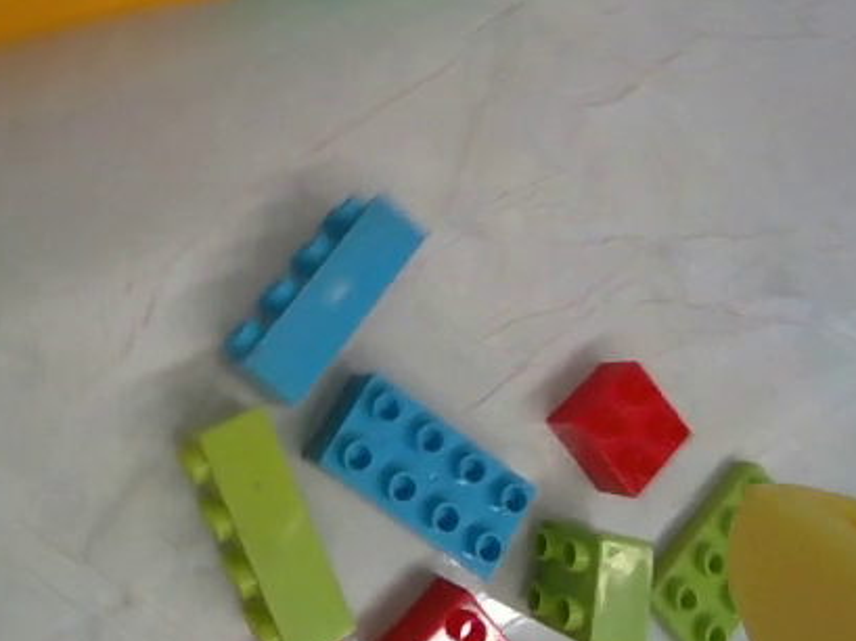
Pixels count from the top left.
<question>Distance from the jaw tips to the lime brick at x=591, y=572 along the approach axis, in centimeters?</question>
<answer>I'd say 10.1 cm.</answer>
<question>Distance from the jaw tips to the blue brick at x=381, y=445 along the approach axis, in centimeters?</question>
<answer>I'd say 11.8 cm.</answer>
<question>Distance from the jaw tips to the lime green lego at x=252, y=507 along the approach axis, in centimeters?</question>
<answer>I'd say 9.0 cm.</answer>
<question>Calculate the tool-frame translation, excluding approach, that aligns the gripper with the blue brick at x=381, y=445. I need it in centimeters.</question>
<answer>Move 1.4 cm to the right and 9.1 cm down.</answer>
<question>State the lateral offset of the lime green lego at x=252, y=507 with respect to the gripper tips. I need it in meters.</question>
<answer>0.021 m to the left.</answer>
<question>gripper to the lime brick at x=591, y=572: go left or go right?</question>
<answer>Right.</answer>
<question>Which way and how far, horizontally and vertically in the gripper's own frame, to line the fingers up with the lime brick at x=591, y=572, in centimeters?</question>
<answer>The alignment correction needed for the lime brick at x=591, y=572 in the tool frame is 7.6 cm to the right and 12.6 cm down.</answer>
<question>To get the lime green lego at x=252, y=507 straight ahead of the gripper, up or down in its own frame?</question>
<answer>The gripper should go down.</answer>
